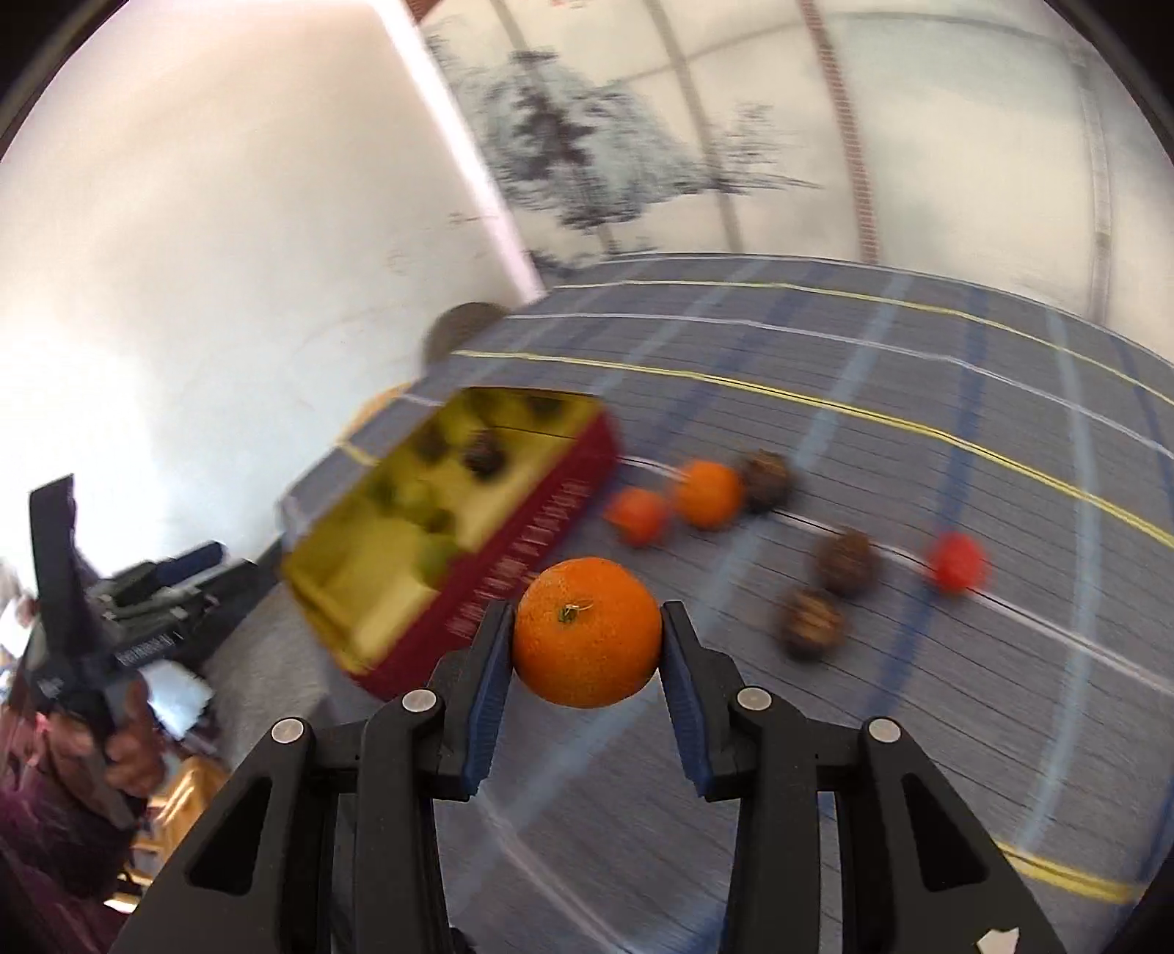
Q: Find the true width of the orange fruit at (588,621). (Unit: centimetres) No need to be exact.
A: 4 cm
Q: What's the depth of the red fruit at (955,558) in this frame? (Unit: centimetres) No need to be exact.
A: 15 cm
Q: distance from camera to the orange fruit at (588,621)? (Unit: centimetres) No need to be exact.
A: 10 cm
